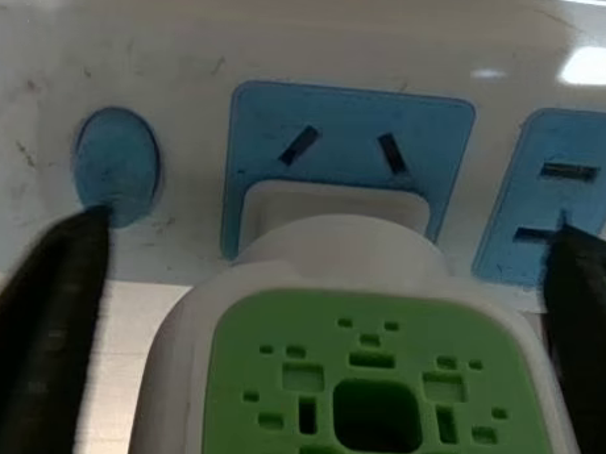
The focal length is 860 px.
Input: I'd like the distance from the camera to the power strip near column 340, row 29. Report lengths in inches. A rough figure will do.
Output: 5
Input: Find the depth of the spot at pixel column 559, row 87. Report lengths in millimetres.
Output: 124
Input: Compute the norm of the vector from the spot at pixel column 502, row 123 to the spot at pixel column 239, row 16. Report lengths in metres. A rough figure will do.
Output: 0.04
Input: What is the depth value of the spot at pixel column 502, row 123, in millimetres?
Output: 126
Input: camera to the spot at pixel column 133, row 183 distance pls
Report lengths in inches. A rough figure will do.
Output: 5
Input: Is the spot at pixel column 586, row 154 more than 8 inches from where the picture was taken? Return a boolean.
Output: false
